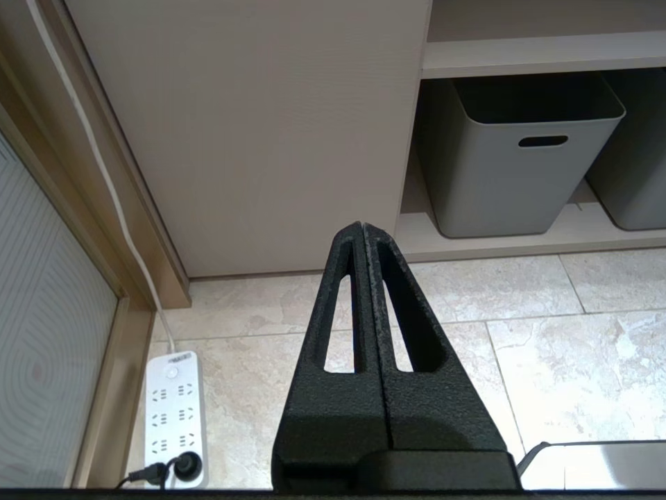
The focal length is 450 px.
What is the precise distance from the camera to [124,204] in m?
0.665

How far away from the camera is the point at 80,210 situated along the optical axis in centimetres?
63.5

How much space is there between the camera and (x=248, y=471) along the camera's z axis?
716 mm

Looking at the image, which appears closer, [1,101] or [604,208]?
[1,101]

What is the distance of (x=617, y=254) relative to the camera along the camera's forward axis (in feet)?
3.218

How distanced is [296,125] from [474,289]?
0.509 meters

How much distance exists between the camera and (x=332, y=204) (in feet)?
2.562

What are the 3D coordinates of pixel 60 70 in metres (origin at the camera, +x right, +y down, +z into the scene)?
(-0.288, -0.189, 0.472)

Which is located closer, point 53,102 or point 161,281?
point 53,102

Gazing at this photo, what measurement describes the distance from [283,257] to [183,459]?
39.1 centimetres

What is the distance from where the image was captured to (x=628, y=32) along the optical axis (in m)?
0.664

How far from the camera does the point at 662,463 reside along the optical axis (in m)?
0.482

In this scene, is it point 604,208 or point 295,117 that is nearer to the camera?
point 295,117

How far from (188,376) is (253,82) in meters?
0.502

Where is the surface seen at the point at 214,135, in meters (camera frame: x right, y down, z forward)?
(-0.169, -0.164, 0.645)

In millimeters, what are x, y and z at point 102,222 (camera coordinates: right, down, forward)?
(-348, -42, 676)

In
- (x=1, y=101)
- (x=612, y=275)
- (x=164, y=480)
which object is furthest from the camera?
(x=612, y=275)

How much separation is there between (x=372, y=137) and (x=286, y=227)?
238 mm

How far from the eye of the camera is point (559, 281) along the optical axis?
0.940 m

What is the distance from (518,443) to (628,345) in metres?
0.303

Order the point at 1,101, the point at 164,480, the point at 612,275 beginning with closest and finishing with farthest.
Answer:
the point at 1,101
the point at 164,480
the point at 612,275

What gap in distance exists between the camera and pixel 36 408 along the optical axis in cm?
54.0

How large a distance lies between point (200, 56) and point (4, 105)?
0.220 metres
